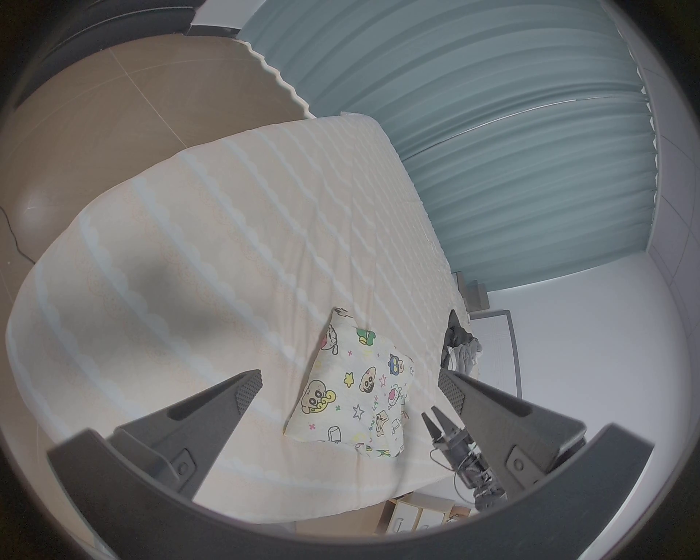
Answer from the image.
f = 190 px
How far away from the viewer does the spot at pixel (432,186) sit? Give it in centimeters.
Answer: 127.3 cm
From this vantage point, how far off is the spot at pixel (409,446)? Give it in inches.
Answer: 16.4 in
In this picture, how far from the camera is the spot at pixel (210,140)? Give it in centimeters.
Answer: 56.7 cm
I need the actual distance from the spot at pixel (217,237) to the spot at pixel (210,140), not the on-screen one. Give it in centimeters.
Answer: 78.3 cm
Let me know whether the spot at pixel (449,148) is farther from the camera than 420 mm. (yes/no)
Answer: yes
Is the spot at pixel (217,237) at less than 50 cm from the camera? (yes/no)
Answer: yes
